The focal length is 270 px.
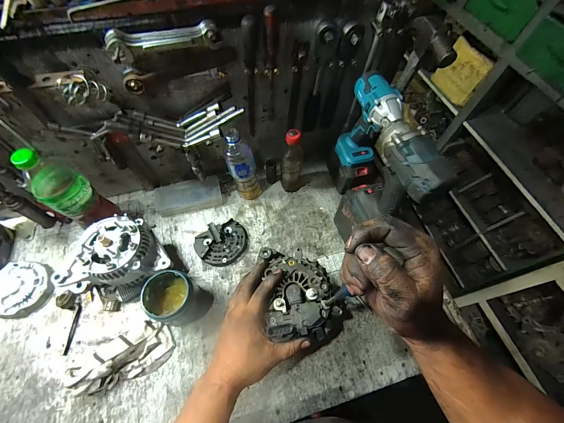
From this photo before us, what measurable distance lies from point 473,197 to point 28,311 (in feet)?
5.700

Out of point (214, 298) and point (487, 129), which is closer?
point (214, 298)

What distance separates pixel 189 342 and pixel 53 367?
0.835 ft

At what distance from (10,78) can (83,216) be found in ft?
0.850

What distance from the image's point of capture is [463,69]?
3.696 ft

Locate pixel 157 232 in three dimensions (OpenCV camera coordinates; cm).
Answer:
(-30.8, 5.2, 65.8)

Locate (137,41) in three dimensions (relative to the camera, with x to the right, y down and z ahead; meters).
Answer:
(-0.208, -0.245, 0.386)

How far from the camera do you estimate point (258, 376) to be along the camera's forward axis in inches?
14.63

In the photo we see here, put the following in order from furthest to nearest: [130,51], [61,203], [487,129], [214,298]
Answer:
[487,129] → [214,298] → [61,203] → [130,51]

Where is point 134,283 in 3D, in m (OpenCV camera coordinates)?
(-0.305, 0.149, 0.551)

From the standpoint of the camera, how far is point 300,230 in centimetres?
66.8

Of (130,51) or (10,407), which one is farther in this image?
(10,407)

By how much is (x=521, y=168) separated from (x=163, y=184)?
1.351m

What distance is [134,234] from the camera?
510 millimetres

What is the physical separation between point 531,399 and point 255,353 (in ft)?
0.987

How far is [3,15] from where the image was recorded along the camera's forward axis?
326 mm

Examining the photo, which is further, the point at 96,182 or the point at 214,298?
the point at 96,182

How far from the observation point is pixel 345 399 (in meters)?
0.505

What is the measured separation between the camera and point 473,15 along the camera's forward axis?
100.8cm

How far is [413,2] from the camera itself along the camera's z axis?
450 millimetres

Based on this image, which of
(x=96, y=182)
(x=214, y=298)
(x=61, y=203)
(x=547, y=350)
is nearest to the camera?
(x=61, y=203)

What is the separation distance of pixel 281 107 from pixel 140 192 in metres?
0.438

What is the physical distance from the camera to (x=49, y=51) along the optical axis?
388mm
